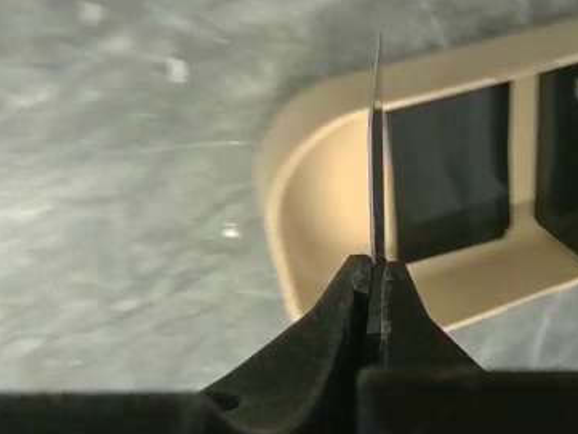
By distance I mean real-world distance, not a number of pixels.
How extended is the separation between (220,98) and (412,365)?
0.585 feet

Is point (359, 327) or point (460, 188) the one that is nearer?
point (359, 327)

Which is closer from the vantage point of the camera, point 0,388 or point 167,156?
point 167,156

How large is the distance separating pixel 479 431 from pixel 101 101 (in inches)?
8.93

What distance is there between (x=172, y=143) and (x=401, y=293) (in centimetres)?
15.3

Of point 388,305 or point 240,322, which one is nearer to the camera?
point 388,305

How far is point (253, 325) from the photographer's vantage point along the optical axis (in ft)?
0.991

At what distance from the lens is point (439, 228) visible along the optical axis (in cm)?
29.3

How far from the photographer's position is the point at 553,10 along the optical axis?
0.262m

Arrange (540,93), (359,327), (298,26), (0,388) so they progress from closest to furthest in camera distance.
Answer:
(359,327) < (298,26) < (540,93) < (0,388)

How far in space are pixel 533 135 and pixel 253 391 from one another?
23.2cm

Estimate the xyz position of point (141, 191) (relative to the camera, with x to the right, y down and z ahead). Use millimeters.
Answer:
(-51, -9, 261)

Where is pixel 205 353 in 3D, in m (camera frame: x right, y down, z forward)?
(-0.033, 0.057, 0.303)

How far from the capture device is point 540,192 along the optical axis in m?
0.290

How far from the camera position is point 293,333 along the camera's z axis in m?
0.105

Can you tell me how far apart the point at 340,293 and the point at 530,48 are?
154 mm

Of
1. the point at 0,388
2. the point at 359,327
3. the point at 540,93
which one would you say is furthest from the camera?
the point at 0,388

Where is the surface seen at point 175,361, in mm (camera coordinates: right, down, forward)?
(-45, 59, 301)

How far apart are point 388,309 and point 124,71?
0.160 metres

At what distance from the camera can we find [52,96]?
0.238 metres

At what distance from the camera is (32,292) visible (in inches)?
10.69

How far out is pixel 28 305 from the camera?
0.897 ft

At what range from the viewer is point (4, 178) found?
24.9cm
